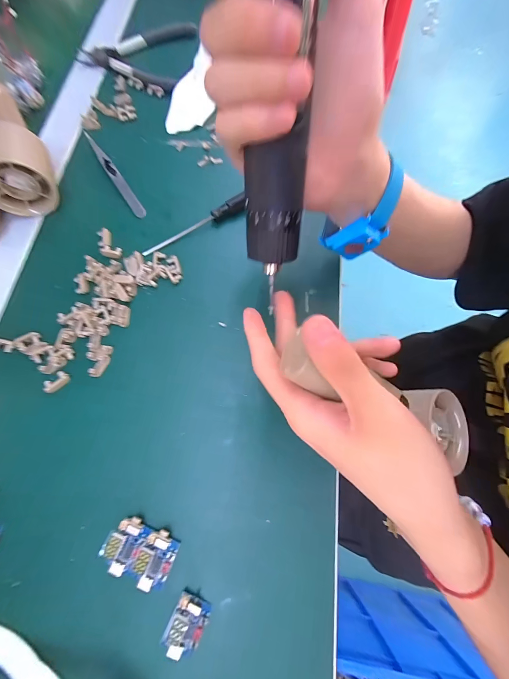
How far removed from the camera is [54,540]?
0.195m

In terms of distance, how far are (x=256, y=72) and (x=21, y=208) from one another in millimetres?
273

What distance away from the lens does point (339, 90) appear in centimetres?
14.7

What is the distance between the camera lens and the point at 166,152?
1.008ft

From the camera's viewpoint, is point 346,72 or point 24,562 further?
point 24,562

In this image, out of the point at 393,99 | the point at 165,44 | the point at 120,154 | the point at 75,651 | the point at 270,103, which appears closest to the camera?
the point at 270,103

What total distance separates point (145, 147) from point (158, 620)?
420mm

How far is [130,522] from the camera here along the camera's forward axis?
192 millimetres

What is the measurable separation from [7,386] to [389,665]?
27.54 inches

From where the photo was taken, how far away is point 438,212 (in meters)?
0.260

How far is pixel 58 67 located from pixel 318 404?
1786mm

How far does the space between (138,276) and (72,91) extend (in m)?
0.292

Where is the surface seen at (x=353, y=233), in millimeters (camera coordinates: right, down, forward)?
(74, -79, 209)

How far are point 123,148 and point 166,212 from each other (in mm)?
100

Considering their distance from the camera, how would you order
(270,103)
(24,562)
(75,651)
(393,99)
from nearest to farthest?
(270,103) → (75,651) → (24,562) → (393,99)

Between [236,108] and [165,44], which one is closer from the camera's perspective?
[236,108]

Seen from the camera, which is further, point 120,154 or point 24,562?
point 120,154

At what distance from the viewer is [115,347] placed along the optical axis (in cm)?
24.0

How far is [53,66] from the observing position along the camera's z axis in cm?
116.9

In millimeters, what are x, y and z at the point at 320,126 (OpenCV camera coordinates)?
(37, -119, 155)

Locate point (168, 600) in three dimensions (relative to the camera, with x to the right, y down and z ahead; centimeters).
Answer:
(-5.7, 17.2, 18.4)

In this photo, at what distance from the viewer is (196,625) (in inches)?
6.87

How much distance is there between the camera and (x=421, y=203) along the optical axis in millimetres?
256
